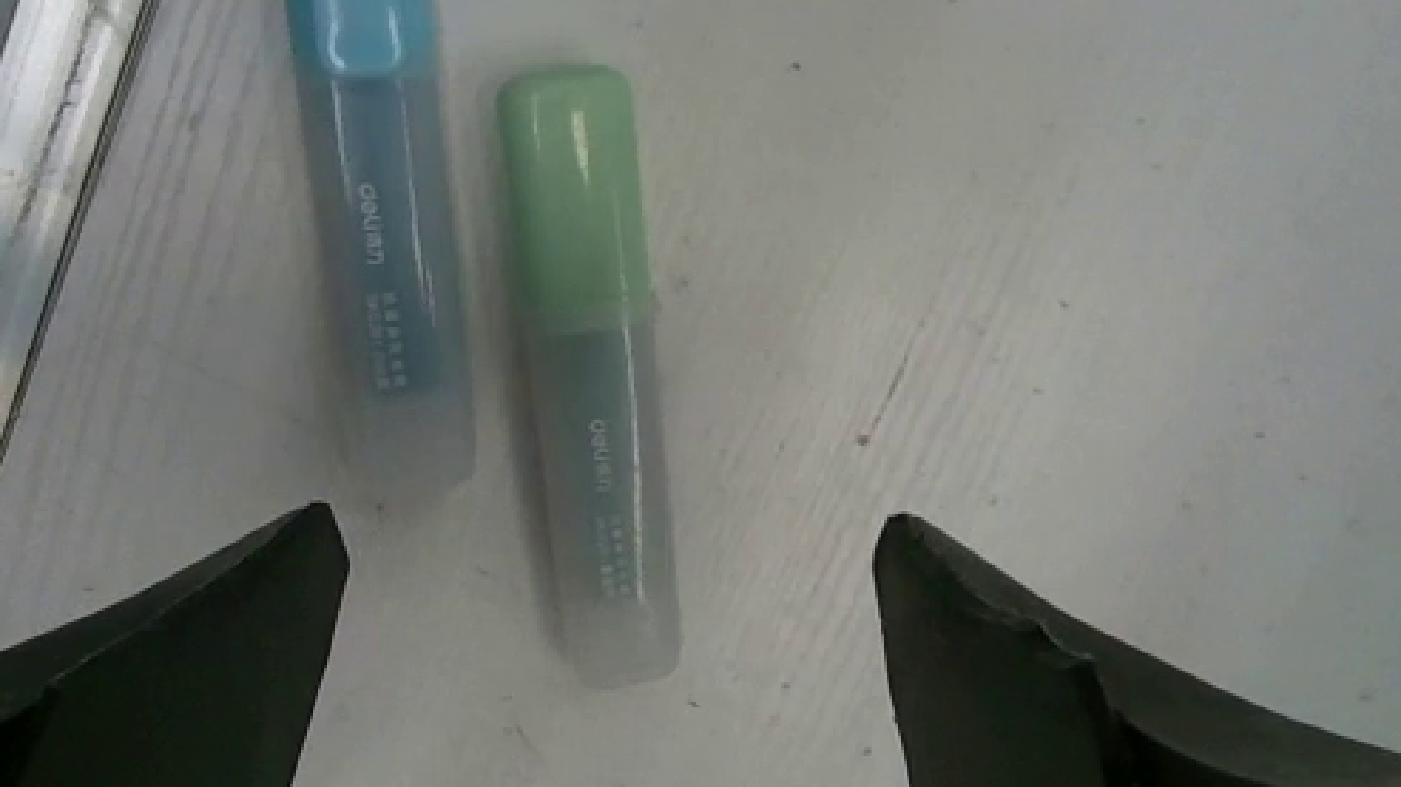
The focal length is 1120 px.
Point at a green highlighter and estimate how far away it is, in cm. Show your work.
Location: (586, 367)
Opposite edges: (562, 65), (615, 683)
Apparent size = sqrt((615 - 562)^2 + (683 - 65)^2) = 620 px
True size: about 12.3 cm
Distance from the camera = focal length * true size / apparent size = 1120 * 12.3 / 620 = 22.2 cm
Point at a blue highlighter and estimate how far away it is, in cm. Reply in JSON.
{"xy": [373, 211], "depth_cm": 19.1}
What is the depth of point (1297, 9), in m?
0.23
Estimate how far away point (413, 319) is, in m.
0.20
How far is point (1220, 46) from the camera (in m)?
0.23
